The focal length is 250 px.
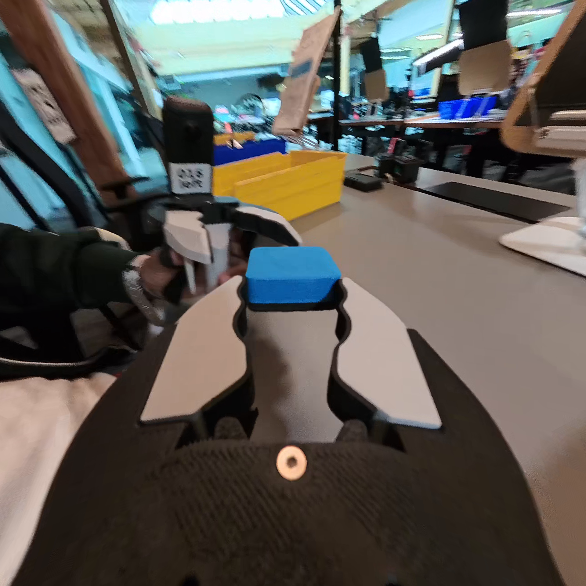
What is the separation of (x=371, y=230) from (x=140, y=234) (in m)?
0.919

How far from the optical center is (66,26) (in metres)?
4.253

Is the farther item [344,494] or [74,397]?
[74,397]

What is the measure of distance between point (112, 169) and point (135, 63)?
16.115 ft

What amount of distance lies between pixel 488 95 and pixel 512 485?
2260 millimetres

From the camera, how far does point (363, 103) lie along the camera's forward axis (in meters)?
3.273

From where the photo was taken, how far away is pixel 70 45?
4218 millimetres

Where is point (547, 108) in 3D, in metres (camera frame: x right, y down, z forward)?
(0.288, -0.209, 0.278)

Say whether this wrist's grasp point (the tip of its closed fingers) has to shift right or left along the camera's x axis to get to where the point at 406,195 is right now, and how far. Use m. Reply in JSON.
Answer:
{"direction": "right", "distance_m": 0.268}

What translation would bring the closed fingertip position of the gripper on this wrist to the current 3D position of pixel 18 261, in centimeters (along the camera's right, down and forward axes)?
(-31.8, -2.9, 13.9)

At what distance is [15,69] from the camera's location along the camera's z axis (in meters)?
1.026

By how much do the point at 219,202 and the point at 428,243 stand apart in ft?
1.072

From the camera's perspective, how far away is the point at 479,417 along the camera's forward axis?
2.51 inches

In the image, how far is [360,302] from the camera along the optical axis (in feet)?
0.354

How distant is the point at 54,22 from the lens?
1222mm

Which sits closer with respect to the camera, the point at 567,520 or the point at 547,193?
the point at 567,520

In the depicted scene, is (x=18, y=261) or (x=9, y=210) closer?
(x=18, y=261)

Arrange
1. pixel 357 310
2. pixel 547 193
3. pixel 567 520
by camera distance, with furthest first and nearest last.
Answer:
pixel 547 193, pixel 567 520, pixel 357 310

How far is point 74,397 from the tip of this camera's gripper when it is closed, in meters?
0.257

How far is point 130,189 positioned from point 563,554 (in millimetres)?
1989

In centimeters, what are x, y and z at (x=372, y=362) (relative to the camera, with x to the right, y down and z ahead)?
(2.5, 2.2, 7.9)

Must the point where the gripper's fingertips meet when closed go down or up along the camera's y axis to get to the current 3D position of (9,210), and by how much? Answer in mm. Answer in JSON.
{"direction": "up", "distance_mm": 1073}

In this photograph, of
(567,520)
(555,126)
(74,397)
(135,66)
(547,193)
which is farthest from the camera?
(135,66)

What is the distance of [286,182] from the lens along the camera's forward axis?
47.5 cm

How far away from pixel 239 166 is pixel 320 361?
21.81 inches

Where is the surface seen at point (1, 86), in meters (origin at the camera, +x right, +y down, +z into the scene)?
(-4.353, -3.085, 3.674)

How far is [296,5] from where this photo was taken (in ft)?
15.904
